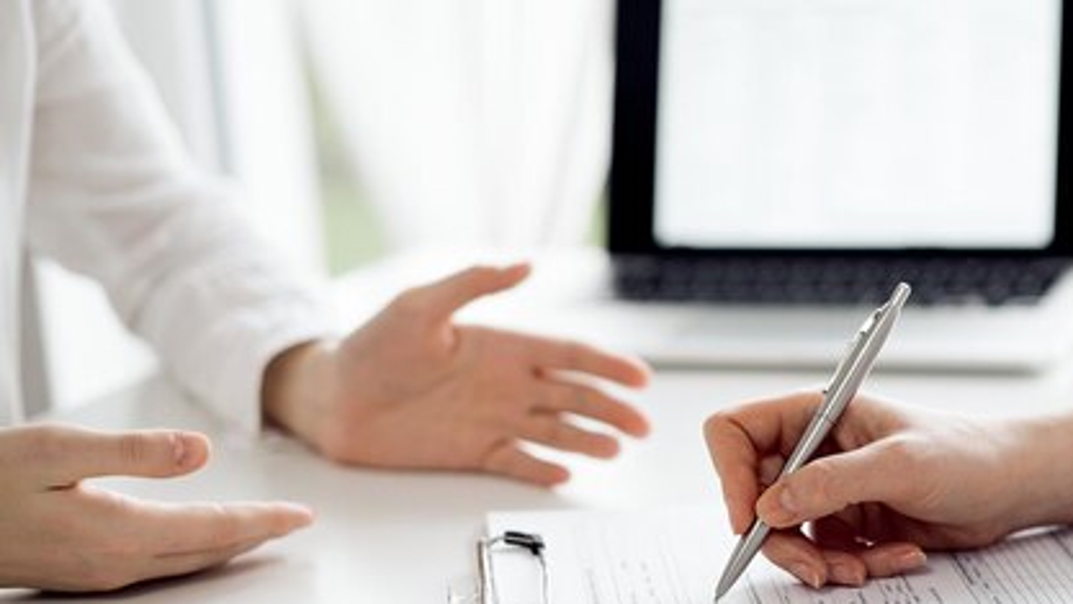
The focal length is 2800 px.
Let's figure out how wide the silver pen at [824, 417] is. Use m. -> About 0.010 meters.
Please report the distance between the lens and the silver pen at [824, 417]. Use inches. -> About 40.3 inches.
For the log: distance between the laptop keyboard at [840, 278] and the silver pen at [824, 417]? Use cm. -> About 47.4 centimeters.
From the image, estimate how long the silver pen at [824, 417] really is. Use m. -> About 0.134 meters.
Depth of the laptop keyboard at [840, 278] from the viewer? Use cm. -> About 148.9 centimeters.
